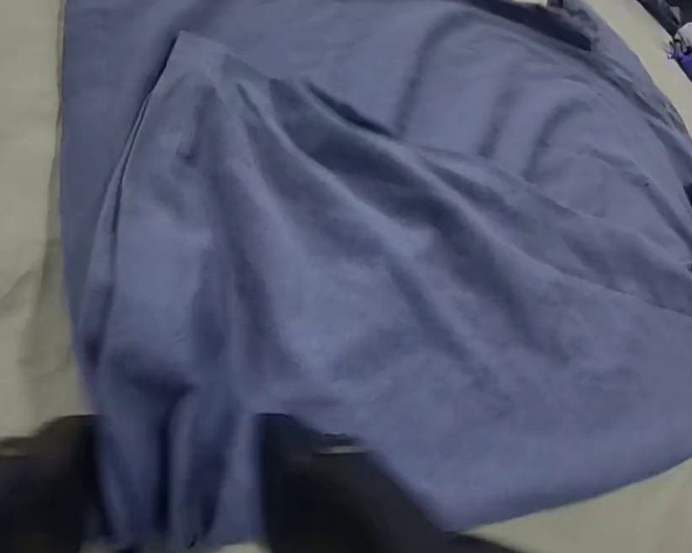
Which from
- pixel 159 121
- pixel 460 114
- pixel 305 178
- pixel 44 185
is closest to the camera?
pixel 44 185

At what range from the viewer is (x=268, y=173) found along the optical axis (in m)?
0.176

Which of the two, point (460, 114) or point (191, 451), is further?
point (460, 114)

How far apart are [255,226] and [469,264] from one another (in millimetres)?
96

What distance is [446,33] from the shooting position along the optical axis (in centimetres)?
29.1

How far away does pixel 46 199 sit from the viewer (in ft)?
0.431

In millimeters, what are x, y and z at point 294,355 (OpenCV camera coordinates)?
(-16, 25, 153)

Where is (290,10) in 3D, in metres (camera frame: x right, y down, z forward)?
(-0.022, -0.143, 0.231)

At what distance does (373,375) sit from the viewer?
0.168 m

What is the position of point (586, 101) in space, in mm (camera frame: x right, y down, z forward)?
(209, -130, 356)

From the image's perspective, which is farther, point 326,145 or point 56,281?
point 326,145

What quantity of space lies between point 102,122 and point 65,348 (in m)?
0.086

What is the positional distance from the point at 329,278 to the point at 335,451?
0.079m

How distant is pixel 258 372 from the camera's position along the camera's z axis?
0.482 feet

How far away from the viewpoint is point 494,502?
173mm

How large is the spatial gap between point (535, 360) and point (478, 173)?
8.9 cm

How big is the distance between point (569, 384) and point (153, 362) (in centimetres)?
18.5

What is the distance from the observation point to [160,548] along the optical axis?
114 millimetres

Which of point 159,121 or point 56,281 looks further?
point 159,121

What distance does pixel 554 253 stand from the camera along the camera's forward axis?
0.765ft

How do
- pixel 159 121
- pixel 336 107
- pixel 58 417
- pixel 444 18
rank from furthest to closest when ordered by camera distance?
pixel 444 18 → pixel 336 107 → pixel 159 121 → pixel 58 417

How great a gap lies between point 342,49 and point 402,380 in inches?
6.51

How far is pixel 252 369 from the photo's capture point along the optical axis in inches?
5.77
